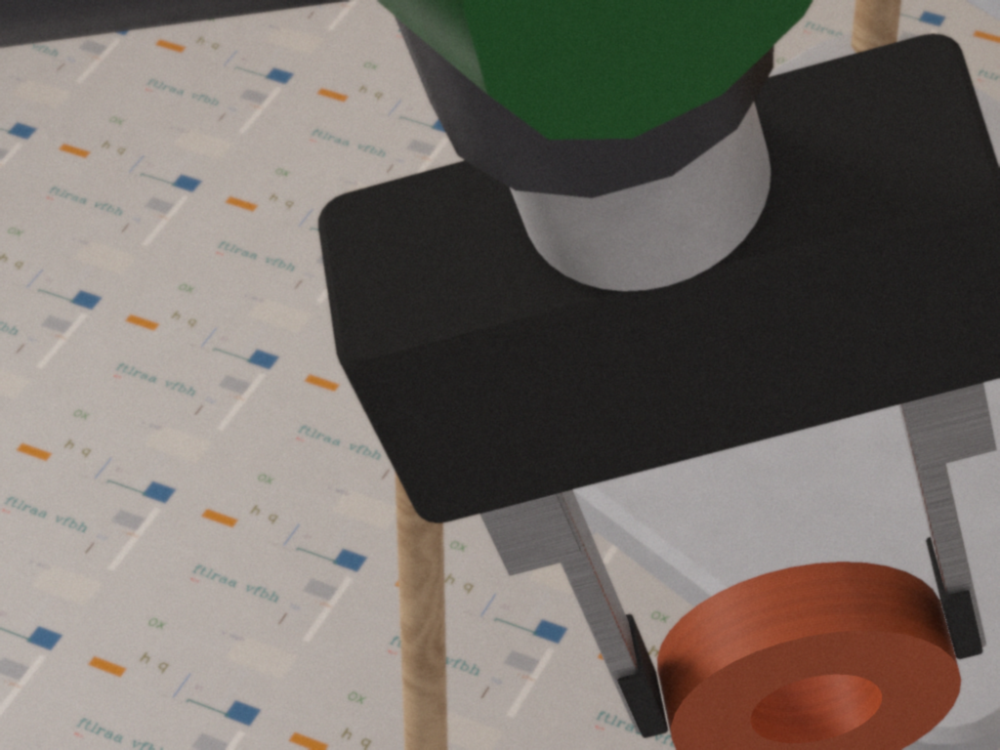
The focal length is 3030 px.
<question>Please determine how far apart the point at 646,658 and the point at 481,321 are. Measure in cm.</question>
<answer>17.5 cm.</answer>
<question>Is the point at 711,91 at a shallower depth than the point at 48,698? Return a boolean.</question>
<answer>True</answer>
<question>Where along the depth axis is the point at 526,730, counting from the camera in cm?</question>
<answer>207.6 cm.</answer>
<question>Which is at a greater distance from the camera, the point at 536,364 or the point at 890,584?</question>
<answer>The point at 890,584.</answer>
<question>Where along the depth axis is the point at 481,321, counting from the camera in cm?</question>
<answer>56.5 cm.</answer>
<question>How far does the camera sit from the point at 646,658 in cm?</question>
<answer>71.7 cm.</answer>
